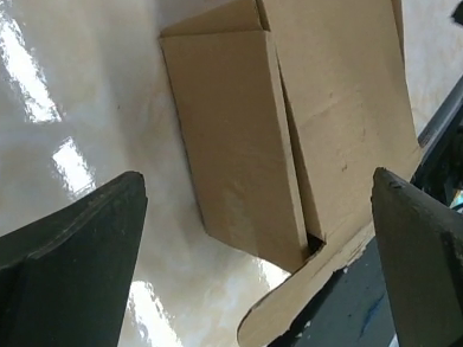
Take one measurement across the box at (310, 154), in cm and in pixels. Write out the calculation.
Actual size ≈ 11.8 cm
Opposite edges: (193, 182), (415, 131)
Apparent size = sqrt((415 - 193)^2 + (182 - 131)^2) = 228 px
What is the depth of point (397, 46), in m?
0.225
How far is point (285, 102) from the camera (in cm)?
17.3
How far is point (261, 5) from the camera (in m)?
0.163
